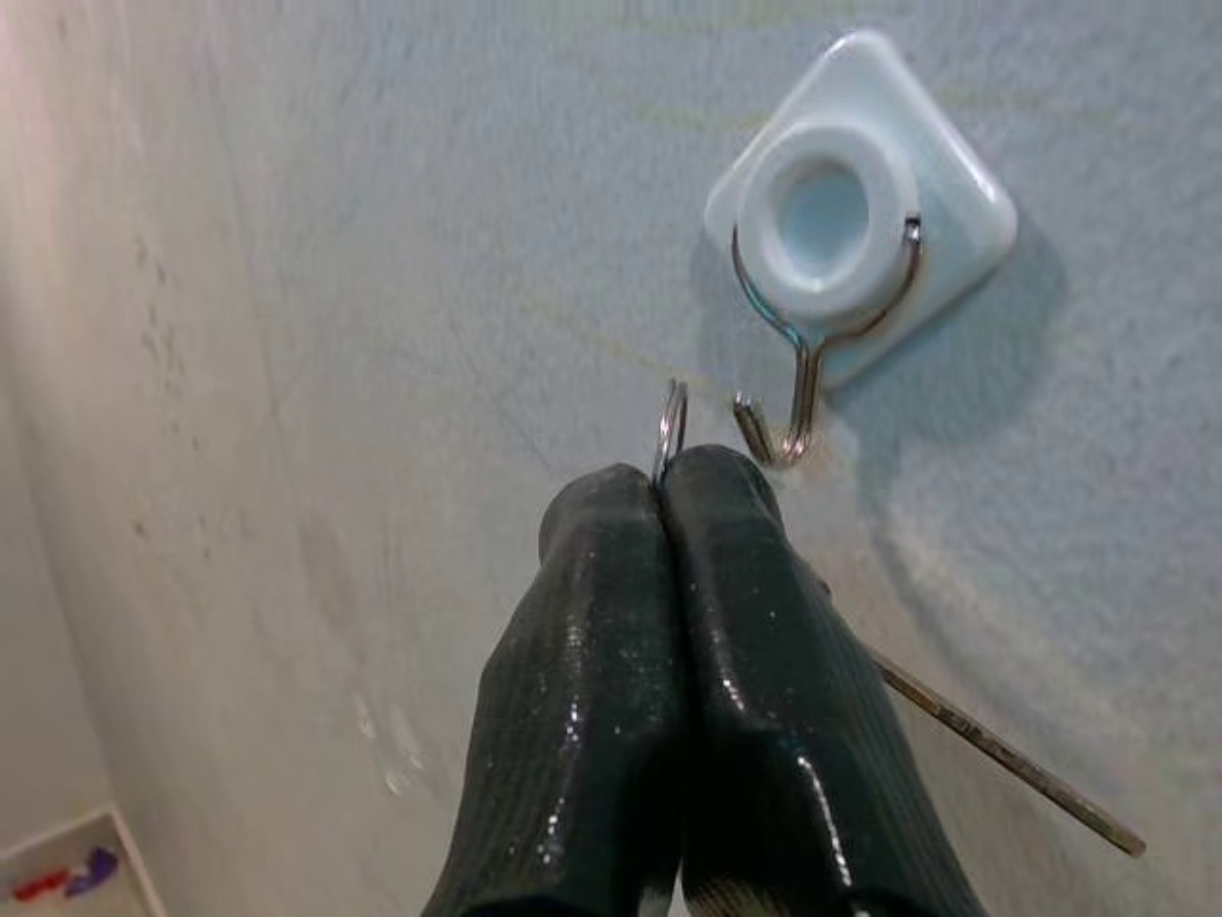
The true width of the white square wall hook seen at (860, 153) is 35 millimeters.
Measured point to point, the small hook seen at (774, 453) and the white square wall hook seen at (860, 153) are 51 millimeters apart.
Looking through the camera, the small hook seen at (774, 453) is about 137 millimeters away.
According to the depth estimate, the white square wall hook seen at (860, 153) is 108 millimeters from the camera.
